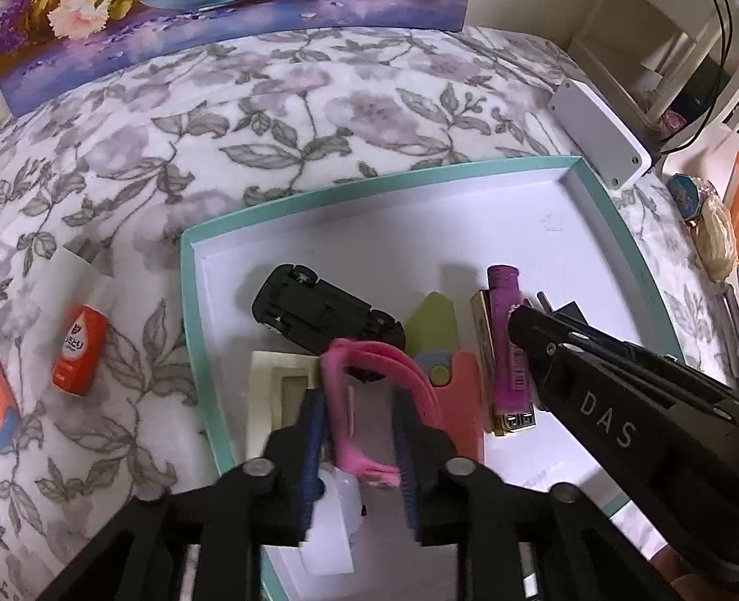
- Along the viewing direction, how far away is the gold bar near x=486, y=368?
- Roughly 18.0 cm.
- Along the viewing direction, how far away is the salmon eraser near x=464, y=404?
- Roughly 16.0 cm.
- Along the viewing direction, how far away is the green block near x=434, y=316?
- Roughly 18.1 cm.
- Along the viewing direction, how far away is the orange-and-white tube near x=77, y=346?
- Roughly 15.0 cm.
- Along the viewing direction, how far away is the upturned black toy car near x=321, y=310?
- Roughly 16.5 cm.
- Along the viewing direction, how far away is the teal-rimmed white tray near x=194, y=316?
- Roughly 16.1 cm.
